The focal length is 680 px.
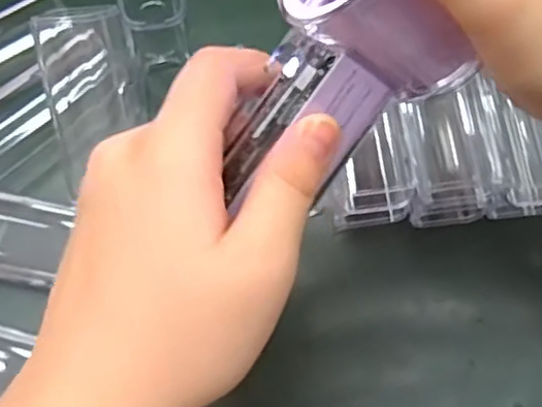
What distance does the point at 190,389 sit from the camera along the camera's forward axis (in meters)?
0.197

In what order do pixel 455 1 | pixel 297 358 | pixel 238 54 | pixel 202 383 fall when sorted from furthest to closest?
pixel 297 358, pixel 238 54, pixel 202 383, pixel 455 1

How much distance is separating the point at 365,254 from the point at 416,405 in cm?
7.7

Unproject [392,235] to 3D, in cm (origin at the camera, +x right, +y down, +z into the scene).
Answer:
(6.6, 1.6, 36.5)

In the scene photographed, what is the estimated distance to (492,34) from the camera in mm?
183

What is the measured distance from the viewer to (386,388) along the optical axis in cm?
34.5

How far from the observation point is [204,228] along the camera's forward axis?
193 millimetres

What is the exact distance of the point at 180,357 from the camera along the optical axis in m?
0.195

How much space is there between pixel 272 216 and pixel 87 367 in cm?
6.5

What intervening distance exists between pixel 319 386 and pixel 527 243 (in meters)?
0.134

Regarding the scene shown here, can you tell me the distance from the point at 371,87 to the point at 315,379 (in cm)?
17.7

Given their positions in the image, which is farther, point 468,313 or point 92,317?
point 468,313

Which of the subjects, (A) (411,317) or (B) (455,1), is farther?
(A) (411,317)

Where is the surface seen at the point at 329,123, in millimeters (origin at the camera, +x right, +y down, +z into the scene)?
(19, -25, 211)

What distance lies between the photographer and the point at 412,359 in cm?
34.7

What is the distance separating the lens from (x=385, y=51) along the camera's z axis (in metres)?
0.211

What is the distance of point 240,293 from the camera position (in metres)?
0.196

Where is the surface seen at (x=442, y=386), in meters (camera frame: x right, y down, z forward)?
(0.085, 0.088, 0.342)

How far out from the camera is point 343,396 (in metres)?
0.345

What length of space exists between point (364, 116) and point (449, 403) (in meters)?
0.178

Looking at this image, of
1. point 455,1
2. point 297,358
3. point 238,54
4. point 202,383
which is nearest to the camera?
point 455,1

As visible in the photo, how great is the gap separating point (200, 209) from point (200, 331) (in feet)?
0.108

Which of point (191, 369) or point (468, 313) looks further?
point (468, 313)
